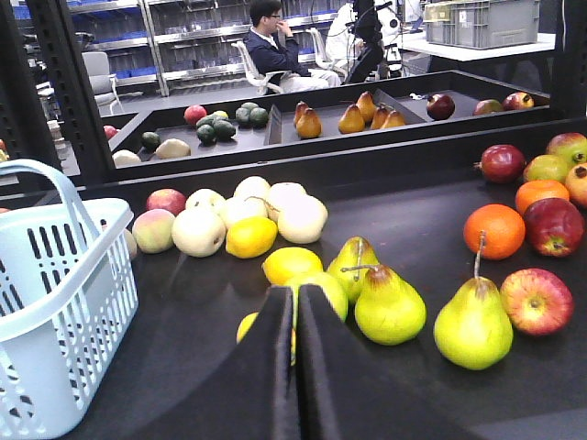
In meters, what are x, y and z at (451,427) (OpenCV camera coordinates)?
(0.021, 0.030, 0.062)

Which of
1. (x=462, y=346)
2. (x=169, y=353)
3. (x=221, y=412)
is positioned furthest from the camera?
(x=169, y=353)

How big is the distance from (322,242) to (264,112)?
0.895 metres

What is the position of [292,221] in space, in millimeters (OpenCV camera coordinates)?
(0, 23, 718)

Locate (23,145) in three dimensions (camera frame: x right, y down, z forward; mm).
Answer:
(-549, -127, 938)

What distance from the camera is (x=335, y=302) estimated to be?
495 millimetres

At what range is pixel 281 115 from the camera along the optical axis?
1.679m

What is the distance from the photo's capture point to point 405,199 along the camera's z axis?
34.15 inches

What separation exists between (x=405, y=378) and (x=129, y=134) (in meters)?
1.157

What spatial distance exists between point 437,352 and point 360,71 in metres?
2.339

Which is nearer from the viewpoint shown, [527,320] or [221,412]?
[221,412]

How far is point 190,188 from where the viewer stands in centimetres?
95.6

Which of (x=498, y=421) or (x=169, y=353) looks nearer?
(x=498, y=421)

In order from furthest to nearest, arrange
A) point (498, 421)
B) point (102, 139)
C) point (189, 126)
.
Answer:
1. point (189, 126)
2. point (102, 139)
3. point (498, 421)

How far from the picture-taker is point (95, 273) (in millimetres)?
492

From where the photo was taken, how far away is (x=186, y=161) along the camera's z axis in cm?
104.4

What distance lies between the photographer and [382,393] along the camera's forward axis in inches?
2.79

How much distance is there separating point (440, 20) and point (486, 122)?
174.4 cm

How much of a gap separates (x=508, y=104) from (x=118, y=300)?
1075 mm

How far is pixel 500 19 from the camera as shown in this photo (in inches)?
83.49

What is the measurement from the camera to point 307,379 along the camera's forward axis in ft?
0.297

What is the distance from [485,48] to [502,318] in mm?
2079

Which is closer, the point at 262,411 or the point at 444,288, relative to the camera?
the point at 262,411
